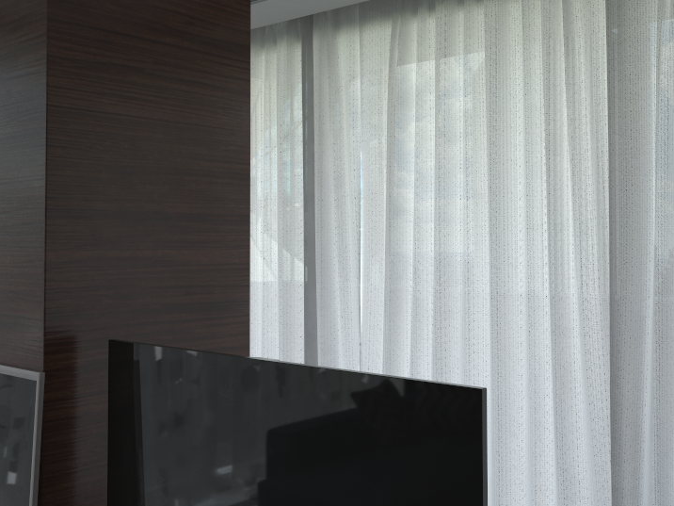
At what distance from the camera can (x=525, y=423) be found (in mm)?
3078

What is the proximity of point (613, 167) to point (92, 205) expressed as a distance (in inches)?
66.5

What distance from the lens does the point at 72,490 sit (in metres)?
2.43

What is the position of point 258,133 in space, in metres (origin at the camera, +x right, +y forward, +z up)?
(-0.38, 3.95, 0.57)

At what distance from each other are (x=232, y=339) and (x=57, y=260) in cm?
73

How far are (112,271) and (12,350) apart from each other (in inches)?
14.4

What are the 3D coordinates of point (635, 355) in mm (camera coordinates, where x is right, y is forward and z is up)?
(985, 2768, -337)

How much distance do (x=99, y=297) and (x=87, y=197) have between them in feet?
0.98

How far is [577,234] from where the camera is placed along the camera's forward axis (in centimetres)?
288

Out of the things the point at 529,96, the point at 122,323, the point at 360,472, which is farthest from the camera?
the point at 529,96

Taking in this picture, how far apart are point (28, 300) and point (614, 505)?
6.48ft

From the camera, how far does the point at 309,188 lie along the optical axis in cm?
372

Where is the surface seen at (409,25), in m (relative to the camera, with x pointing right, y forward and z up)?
(0.30, 3.37, 0.93)

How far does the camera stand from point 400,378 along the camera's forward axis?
1719 millimetres

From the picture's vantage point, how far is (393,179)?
3.35 meters

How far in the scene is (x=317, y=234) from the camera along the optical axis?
363 centimetres

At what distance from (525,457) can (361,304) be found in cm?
91

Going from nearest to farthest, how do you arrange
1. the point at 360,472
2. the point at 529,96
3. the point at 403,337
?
the point at 360,472, the point at 529,96, the point at 403,337

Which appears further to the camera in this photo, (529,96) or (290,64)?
(290,64)

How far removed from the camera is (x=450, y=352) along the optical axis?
325 cm

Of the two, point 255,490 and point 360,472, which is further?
point 255,490

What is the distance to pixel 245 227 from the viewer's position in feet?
9.60

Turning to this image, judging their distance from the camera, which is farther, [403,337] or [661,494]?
[403,337]
